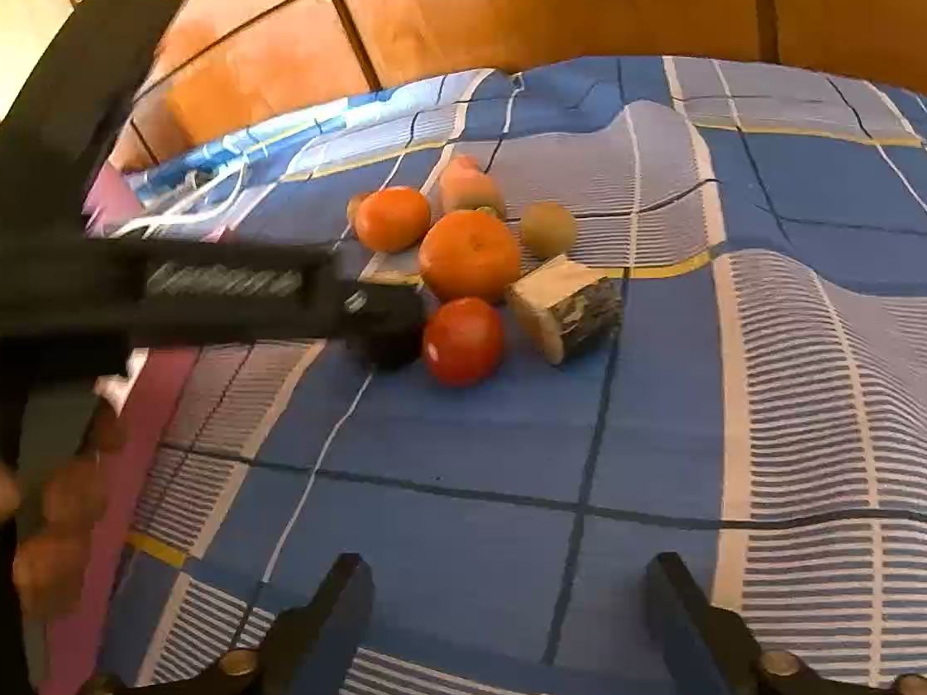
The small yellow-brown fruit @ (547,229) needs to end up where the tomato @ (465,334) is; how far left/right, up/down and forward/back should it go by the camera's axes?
Left 3.1cm, down 5.3cm, back 4.0cm.
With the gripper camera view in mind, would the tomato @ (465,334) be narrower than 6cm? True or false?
True.
